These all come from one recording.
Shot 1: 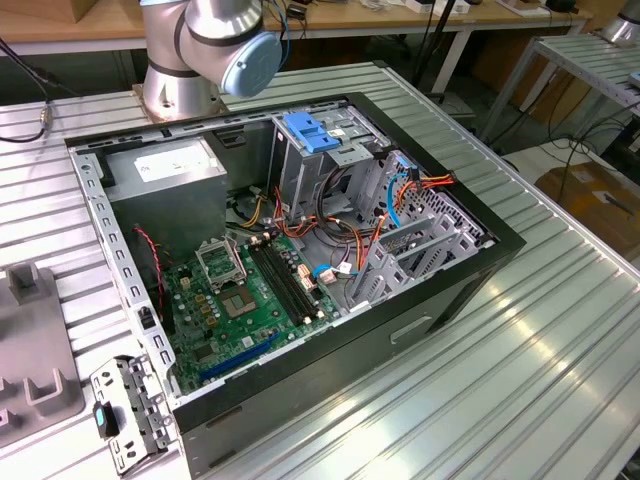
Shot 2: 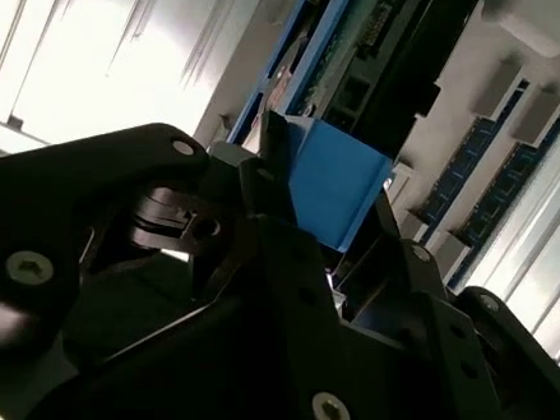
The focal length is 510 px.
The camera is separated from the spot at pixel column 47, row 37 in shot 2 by 28 cm.
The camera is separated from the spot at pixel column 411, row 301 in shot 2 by 11 cm.
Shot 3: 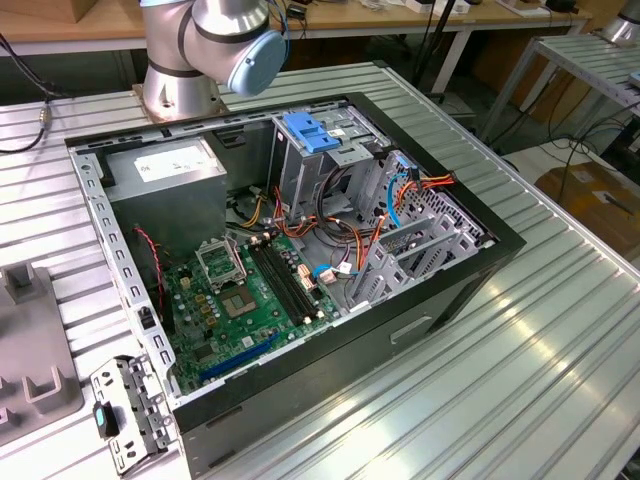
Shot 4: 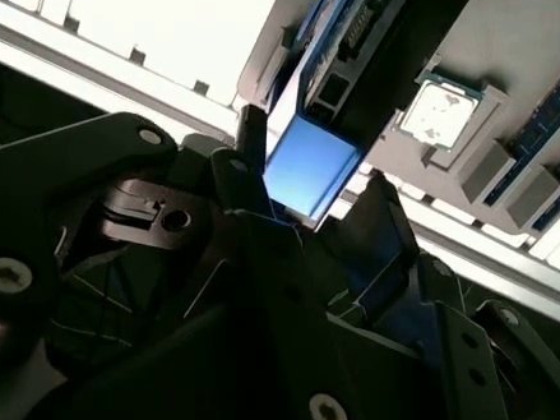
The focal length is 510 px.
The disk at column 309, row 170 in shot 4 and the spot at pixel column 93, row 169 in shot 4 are 7 cm apart.
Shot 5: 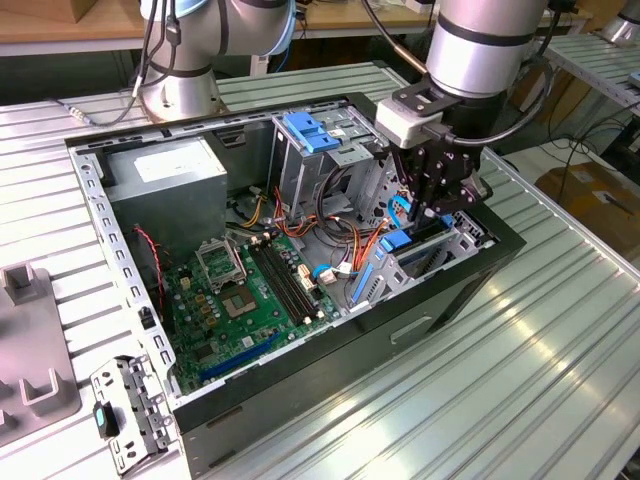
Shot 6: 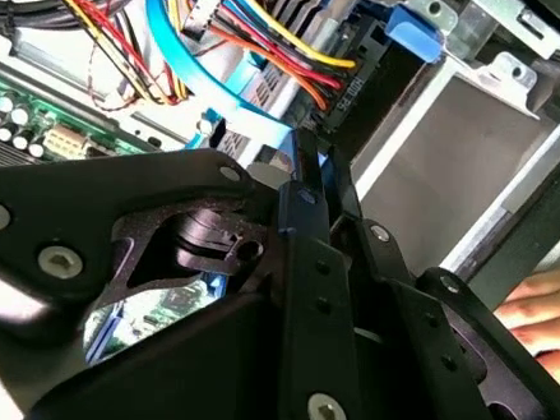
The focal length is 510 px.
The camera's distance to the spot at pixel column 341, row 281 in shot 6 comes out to 9 cm.
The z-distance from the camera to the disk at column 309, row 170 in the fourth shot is 14 cm.
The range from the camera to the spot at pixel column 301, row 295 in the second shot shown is 8 cm.
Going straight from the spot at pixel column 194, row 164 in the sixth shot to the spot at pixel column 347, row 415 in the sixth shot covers 6 cm.
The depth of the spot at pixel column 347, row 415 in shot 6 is 7 cm.
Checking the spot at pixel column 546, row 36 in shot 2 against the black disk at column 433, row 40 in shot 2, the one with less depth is the black disk at column 433, row 40 in shot 2.
